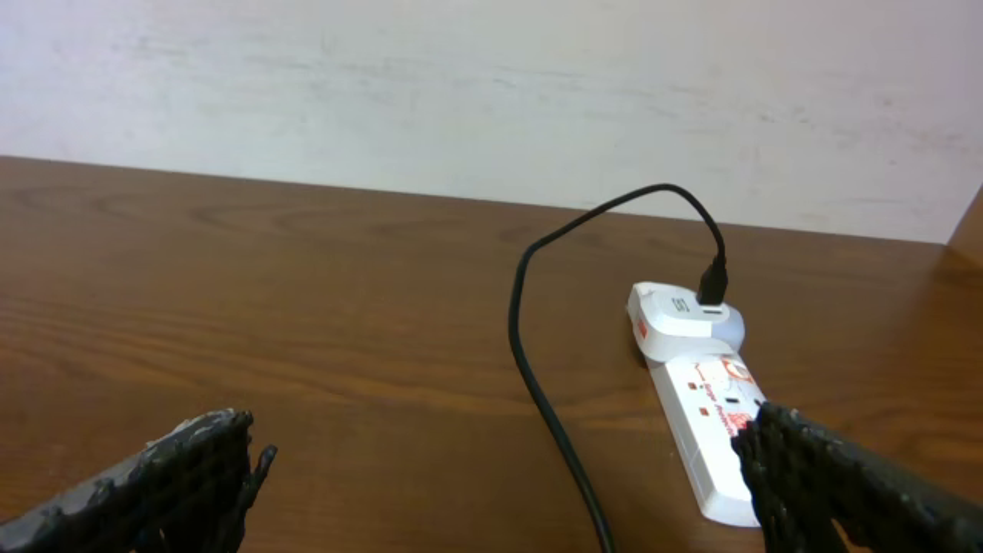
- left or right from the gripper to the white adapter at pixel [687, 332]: right
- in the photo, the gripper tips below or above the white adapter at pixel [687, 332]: below
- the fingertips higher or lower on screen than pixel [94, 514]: higher
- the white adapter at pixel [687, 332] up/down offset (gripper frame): 0.10 meters down
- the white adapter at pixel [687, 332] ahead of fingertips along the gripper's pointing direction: 0.21 meters
